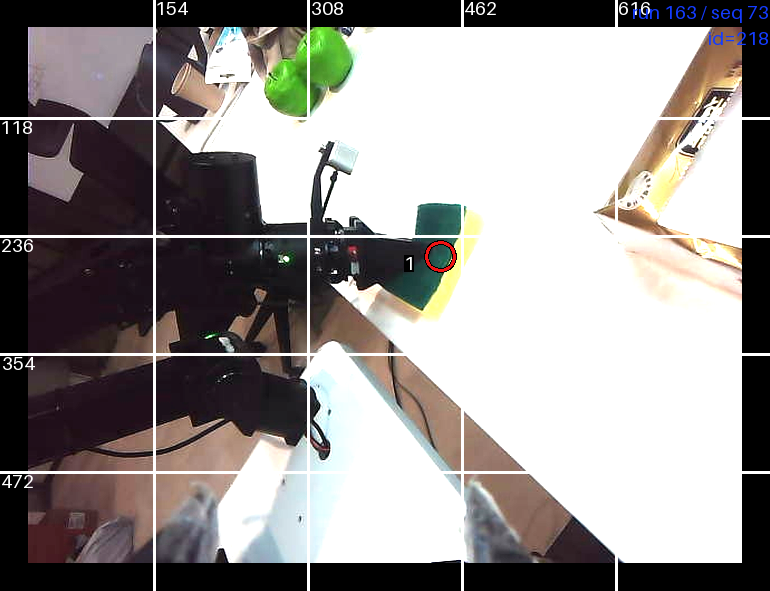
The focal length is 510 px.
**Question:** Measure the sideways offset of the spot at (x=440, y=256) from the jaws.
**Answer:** right 1.8 in

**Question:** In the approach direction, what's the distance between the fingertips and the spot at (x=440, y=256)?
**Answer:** 14.1 in

